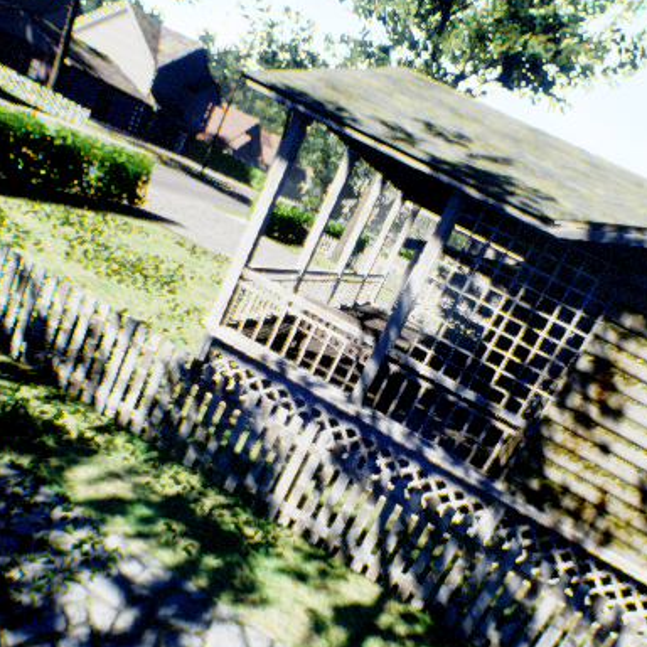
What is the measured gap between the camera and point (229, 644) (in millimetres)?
4411

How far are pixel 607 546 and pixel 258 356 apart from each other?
557 centimetres

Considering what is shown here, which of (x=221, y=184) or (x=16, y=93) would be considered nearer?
(x=16, y=93)

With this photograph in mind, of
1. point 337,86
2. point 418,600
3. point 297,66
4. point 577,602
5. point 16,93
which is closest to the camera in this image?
point 577,602

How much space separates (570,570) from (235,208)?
108 feet

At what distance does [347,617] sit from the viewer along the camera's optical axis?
525 centimetres

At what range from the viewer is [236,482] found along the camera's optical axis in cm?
631

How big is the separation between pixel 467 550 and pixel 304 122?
5.96m

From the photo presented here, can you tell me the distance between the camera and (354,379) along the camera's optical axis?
30.5 feet

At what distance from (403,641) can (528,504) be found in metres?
2.84

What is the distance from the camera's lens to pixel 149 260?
1482 cm

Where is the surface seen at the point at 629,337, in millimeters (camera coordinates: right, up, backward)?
(3923, -181, -6554)

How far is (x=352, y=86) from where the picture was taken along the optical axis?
8.87 metres

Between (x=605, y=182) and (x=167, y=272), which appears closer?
(x=605, y=182)

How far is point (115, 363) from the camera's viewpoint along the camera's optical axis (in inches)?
264

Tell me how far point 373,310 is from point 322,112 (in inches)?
409

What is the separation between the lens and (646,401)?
653 cm

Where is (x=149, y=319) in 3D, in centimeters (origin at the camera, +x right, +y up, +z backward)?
(-328, 6, -1072)

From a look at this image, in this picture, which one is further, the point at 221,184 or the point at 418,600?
the point at 221,184

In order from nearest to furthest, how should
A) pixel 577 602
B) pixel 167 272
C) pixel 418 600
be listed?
pixel 577 602 < pixel 418 600 < pixel 167 272

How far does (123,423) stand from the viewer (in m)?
6.75

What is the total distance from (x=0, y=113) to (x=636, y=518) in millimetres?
16497

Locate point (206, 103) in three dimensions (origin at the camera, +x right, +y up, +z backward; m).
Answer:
(-13.07, 25.08, -65.11)
